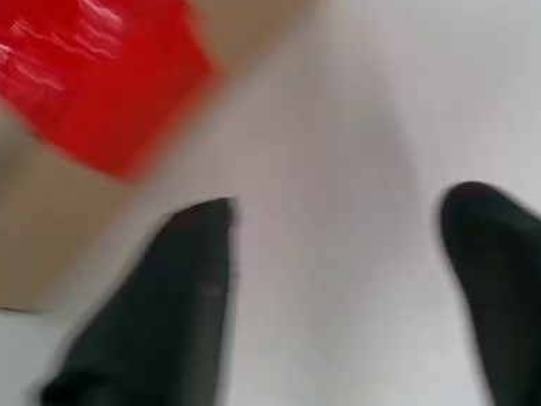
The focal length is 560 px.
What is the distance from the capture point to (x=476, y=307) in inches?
3.35

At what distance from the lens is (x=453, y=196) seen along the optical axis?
0.09 metres

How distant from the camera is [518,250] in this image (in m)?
0.07

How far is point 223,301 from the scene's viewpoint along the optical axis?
8.8 centimetres
